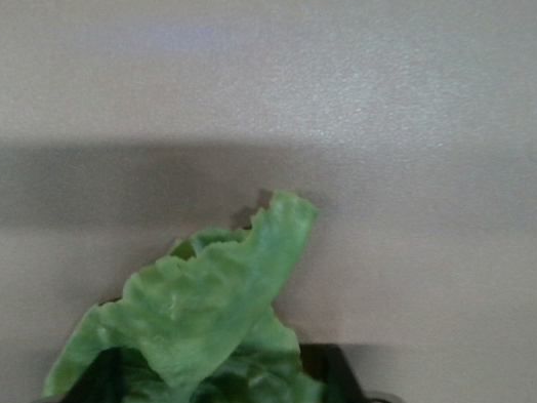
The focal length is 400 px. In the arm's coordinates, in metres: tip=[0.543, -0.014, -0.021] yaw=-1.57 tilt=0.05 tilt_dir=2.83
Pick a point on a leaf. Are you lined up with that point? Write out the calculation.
Leaf: pixel (206, 326)
Where the gripper would land: (222, 359)
Gap right in the image ≈ -0.003 m
Gap up in the image ≈ 0.027 m
Image right, in the arm's axes = (cos(yaw), sin(yaw)) = (cos(-1.57), sin(-1.57)) = (0.001, -1.000)
Image up, in the arm's axes = (-sin(yaw), cos(yaw)) = (1.000, 0.001)
Move = gap right × image right + gap up × image up = -0.003 × (0.001, -1.000) + 0.027 × (1.000, 0.001) = (0.027, 0.003) m
Goal = tip + move = (0.543, -0.014) + (0.027, 0.003) = (0.570, -0.011) m
Length of the move = √(0.027² + 0.003²) = 0.027 m
Lined up (within 0.02 m)? 0.027 ≥ 0.02, so no
